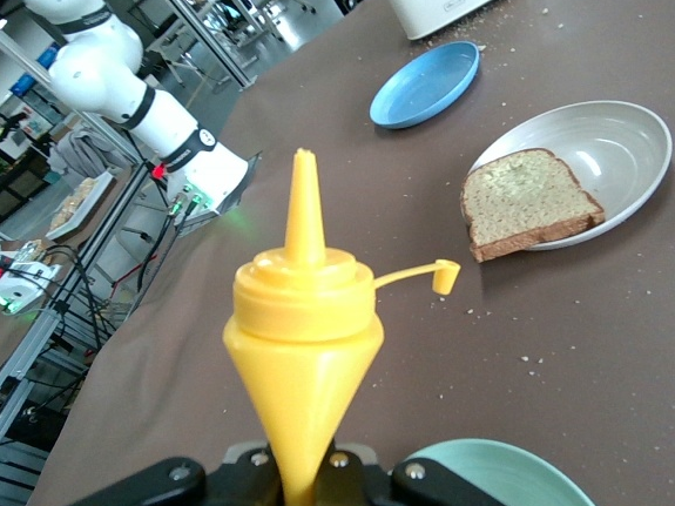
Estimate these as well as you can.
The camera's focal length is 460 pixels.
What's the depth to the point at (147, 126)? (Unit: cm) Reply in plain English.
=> The z-distance from the camera to the point at (147, 126) is 89.0 centimetres.
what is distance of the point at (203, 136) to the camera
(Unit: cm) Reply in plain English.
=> The point at (203, 136) lies at roughly 95.4 centimetres from the camera.
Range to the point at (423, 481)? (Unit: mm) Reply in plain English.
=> Relative to the camera, the point at (423, 481) sits at a depth of 105 millimetres.
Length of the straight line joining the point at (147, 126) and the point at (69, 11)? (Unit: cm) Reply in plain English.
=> A straight line from the point at (147, 126) to the point at (69, 11) would be 21.6 centimetres long.
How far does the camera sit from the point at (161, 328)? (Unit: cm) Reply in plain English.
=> The camera sees the point at (161, 328) at a depth of 80.7 centimetres.
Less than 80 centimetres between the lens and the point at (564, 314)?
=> Yes
